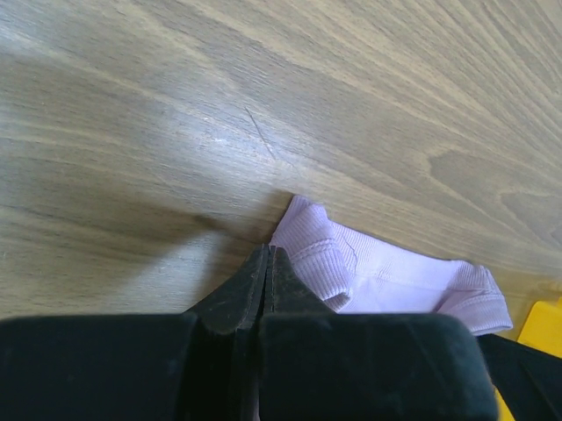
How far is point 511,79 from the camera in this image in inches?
9.60

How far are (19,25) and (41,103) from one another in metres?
0.023

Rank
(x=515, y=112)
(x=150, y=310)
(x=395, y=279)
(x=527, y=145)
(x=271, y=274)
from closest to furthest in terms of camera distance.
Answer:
(x=271, y=274), (x=150, y=310), (x=395, y=279), (x=515, y=112), (x=527, y=145)

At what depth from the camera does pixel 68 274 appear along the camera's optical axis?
13.4cm

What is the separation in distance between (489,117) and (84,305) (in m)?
0.274

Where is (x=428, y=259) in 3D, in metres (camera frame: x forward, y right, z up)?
(0.253, 0.107, -0.032)

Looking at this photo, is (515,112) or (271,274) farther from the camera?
(515,112)

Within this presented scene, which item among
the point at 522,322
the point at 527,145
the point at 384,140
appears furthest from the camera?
the point at 522,322

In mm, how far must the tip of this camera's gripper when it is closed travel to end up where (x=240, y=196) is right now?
32

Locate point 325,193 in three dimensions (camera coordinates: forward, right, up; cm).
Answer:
(18.7, 2.3, 1.2)

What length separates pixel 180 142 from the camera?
0.462ft

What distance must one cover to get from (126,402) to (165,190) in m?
0.122

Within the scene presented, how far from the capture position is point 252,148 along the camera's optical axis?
158mm

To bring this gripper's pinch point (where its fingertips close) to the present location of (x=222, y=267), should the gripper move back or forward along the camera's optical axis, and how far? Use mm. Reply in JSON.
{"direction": "forward", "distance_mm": 19}

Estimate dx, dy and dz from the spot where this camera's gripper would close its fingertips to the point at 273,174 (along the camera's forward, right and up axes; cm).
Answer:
(1.8, 0.1, 3.6)

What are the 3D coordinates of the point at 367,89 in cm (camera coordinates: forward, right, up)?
(18.1, 4.4, 6.7)

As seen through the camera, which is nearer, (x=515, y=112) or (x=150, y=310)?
(x=150, y=310)

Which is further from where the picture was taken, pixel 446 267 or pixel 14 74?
pixel 446 267

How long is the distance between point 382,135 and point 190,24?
117mm

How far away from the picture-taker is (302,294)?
9.0 centimetres

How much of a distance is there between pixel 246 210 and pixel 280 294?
0.081 metres

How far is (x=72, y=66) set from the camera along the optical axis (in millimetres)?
115

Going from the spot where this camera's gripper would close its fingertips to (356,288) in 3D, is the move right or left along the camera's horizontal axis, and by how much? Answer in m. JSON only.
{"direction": "right", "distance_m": 0.053}

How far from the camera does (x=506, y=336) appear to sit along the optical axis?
1.248ft

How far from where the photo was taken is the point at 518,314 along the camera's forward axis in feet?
1.246

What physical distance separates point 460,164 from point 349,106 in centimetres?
11.3

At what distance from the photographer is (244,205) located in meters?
0.164
